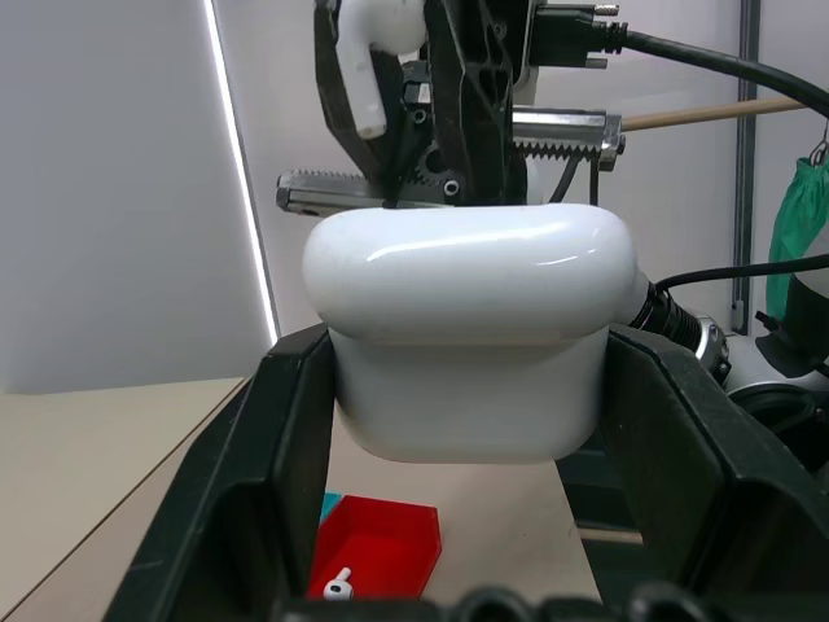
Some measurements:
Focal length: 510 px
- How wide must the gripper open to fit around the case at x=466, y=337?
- roughly 48 millimetres
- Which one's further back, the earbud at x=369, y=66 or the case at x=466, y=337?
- The earbud, it's more distant.
